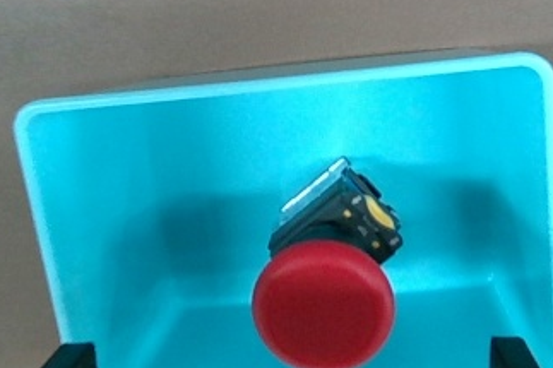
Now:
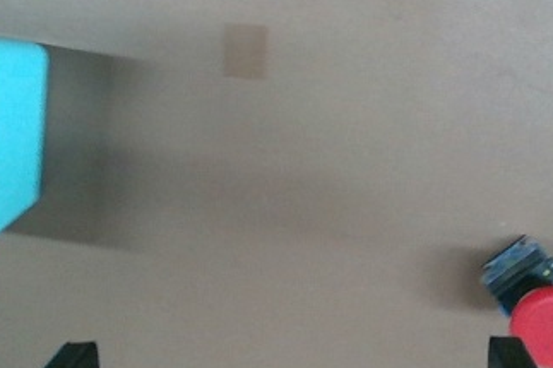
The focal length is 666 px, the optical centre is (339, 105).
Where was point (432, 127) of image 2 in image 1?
out of view
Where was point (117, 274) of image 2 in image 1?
out of view
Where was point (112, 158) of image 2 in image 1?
out of view
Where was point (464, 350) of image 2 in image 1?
out of view
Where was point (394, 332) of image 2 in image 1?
out of view
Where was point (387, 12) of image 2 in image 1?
out of view
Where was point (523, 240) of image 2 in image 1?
out of view
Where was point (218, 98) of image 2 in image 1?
out of view
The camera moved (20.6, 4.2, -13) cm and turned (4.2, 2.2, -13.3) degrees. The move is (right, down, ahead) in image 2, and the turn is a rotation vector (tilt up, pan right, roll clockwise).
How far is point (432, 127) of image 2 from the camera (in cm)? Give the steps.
Same point in image 1: out of view, so can't triangulate
Depth by eye ≈ 36.4 cm
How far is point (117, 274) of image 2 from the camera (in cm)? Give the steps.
Same point in image 1: out of view, so can't triangulate
Depth by eye ≈ 38.3 cm
